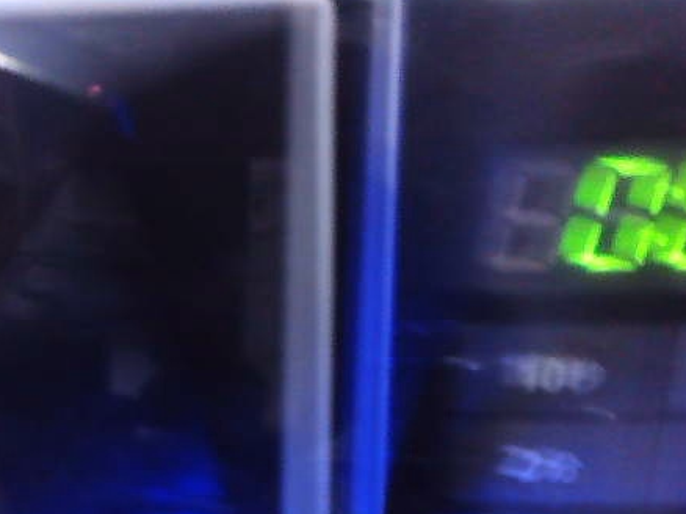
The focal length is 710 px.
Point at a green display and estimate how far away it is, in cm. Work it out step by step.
Pixel: (644, 210)
Edge pixels: (651, 157), (651, 264)
Apparent size = 264 − 157 = 107 px
True size ≈ 1.4 cm
Depth = focal length × true size ÷ apparent size = 710 × 1.4 ÷ 107 = 9.3 cm
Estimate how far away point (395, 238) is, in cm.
9.4
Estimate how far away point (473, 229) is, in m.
0.09
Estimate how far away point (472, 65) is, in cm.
8.7
